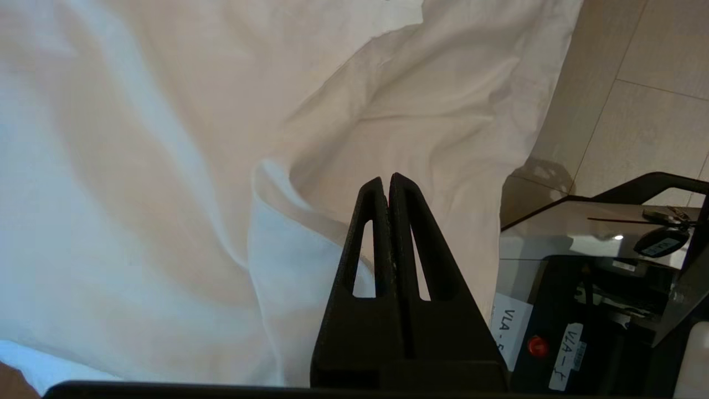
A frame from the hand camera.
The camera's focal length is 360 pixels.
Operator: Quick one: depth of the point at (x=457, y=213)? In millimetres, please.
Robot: About 277 mm from the camera.
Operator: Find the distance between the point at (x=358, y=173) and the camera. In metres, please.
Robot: That's 0.251 m.
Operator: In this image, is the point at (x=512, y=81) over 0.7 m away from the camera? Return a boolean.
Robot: false
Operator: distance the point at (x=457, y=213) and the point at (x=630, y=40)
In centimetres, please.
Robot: Somewhere around 75.1 cm.
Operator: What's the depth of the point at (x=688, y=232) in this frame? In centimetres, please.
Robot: Estimated at 32.4 cm.
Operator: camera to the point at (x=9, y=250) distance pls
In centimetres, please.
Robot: I'd estimate 18.0 cm.
